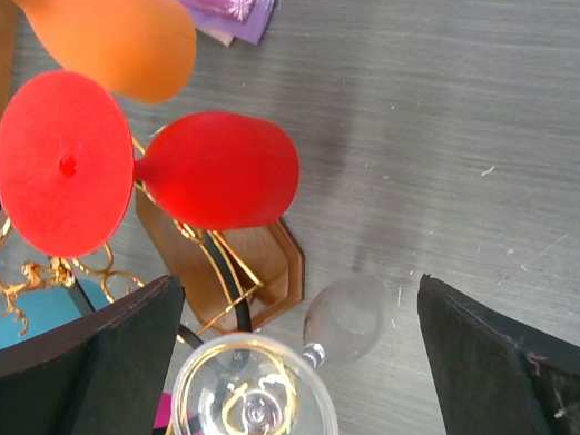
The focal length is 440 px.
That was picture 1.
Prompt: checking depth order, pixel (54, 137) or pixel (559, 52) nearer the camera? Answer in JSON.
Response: {"estimate": "pixel (54, 137)"}

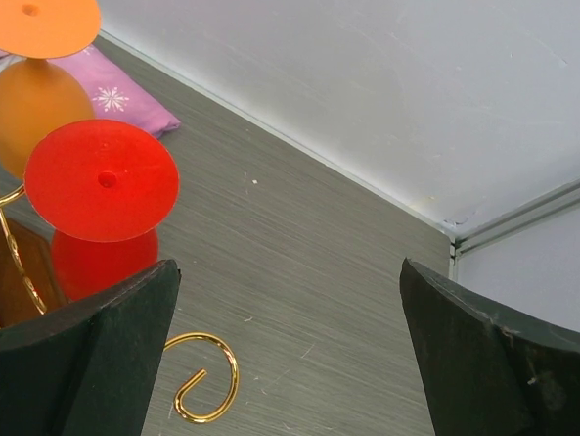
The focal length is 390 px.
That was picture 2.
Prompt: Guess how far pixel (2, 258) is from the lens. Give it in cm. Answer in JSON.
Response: {"estimate_cm": 39.4}

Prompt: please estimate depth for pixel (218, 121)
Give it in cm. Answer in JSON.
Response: {"estimate_cm": 61.3}

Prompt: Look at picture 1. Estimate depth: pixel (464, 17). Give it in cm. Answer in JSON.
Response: {"estimate_cm": 38.0}

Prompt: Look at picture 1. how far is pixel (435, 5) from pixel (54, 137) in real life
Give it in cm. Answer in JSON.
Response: {"estimate_cm": 34.3}

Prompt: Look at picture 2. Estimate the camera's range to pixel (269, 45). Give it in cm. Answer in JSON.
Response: {"estimate_cm": 55.7}

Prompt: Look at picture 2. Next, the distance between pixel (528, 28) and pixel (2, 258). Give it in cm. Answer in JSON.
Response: {"estimate_cm": 63.7}

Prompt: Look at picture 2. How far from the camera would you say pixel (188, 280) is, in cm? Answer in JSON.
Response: {"estimate_cm": 48.3}

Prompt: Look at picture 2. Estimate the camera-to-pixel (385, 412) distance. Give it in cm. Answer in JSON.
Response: {"estimate_cm": 52.3}

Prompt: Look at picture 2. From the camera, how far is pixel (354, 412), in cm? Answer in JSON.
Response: {"estimate_cm": 50.4}

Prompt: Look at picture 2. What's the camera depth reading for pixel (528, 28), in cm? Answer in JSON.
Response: {"estimate_cm": 44.7}

